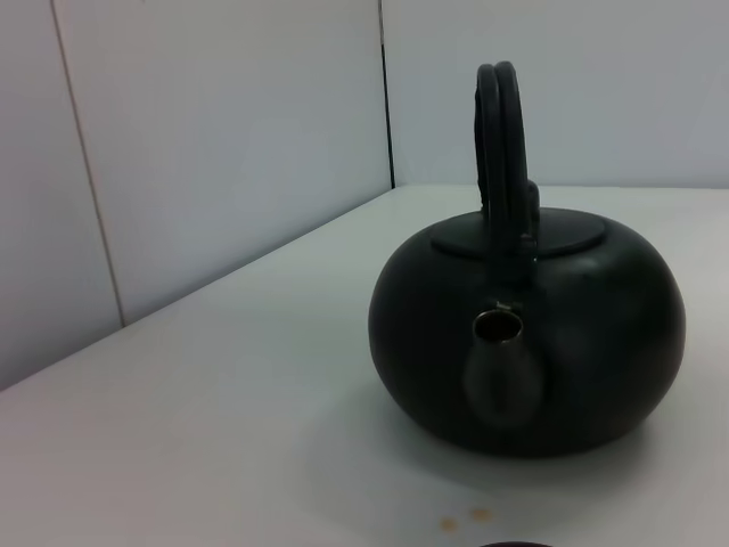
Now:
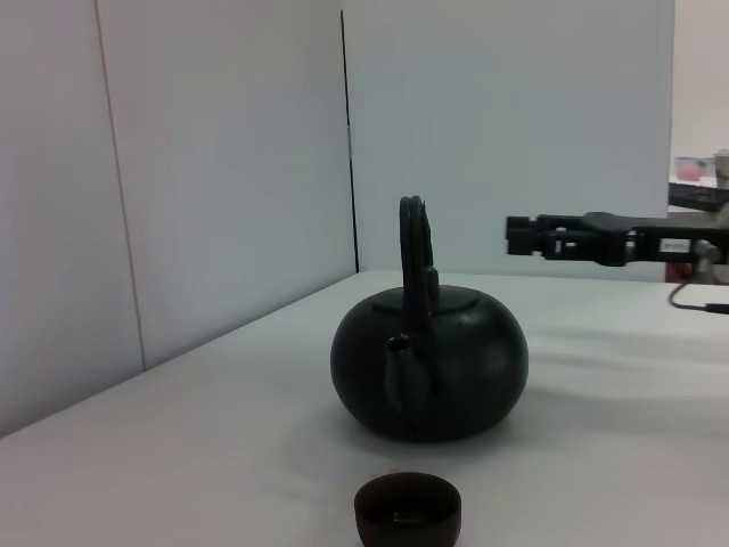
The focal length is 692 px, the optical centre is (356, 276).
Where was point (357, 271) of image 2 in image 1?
[392, 187]
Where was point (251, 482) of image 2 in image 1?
[251, 530]
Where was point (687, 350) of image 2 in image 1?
out of view
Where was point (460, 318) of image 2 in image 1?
[583, 265]
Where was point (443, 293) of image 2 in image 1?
[546, 222]
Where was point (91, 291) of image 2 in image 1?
[36, 225]
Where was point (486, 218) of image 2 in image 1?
[557, 115]
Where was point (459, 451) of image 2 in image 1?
[577, 473]
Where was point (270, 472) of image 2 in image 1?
[282, 510]
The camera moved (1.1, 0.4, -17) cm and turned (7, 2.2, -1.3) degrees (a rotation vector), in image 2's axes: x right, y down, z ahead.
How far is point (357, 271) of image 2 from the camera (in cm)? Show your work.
Match in image 1: (392, 187)
Lens distortion: small
Corrected for the turn = (392, 187) rotated by (-7, -2.2, 1.3) degrees = (366, 273)
Parallax in x = 366 − 357 = 9 px, too small to triangulate
Depth ≈ 101.8 cm
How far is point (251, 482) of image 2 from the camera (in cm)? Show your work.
Match in image 1: (251, 530)
Lens distortion: small
Corrected for the turn = (251, 530) rotated by (-7, -2.2, 1.3) degrees = (210, 630)
Parallax in y = 630 − 482 = 148 px
Pixels from centre = 630 − 276 = 354 px
Depth = (focal length × move down − pixels from centre × move ahead) / parallax = (692 × 0.4 − 354 × (-17)) / 148 = (276.8 − (-6018)) / 148 = 6294.8 / 148 = 42.5 cm
